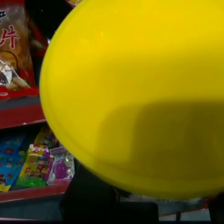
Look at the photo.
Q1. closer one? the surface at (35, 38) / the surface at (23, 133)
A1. the surface at (35, 38)

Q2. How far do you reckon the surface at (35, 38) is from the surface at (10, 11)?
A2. around 7.8 cm

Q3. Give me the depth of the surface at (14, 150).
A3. around 89.3 cm

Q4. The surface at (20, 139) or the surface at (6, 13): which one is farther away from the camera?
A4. the surface at (20, 139)

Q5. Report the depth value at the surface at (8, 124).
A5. around 45.0 cm

